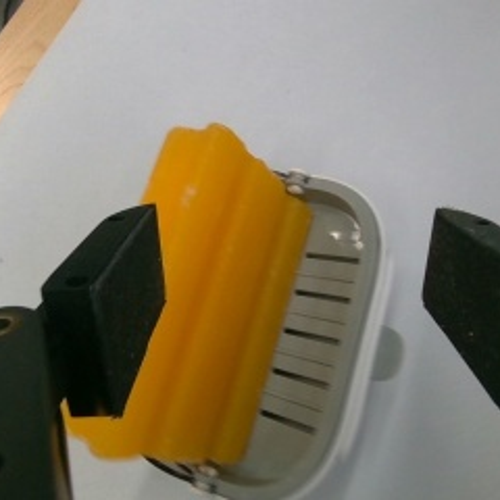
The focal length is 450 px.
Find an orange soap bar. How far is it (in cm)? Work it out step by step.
Pixel: (236, 223)
Opposite edges: (150, 454), (251, 154)
Size in pixels = √((251 - 150)² + (454 - 154)²) = 317 px
True size ≈ 11.5 cm
Depth = focal length · true size / size in pixels = 450 · 11.5 / 317 = 16.3 cm
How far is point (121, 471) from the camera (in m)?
0.209
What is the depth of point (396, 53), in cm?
25.8
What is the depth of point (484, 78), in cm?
24.8
